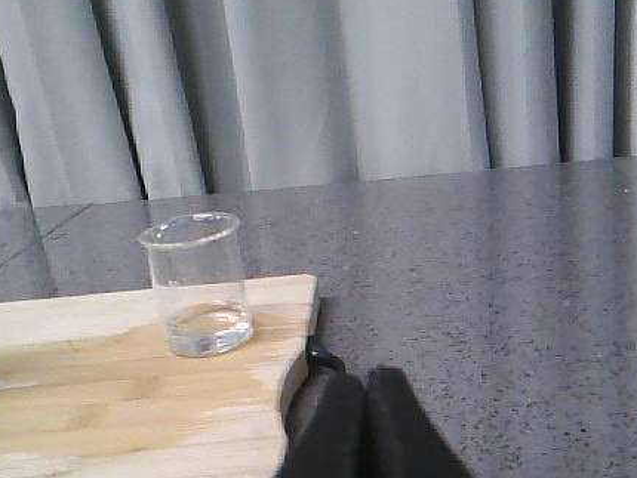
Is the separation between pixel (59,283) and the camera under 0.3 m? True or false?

False.

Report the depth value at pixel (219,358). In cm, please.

About 35.9 cm.

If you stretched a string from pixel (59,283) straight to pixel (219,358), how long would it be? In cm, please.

About 24.4 cm.

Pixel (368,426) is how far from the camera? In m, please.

About 0.095 m.

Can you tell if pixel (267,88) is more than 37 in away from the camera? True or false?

False.

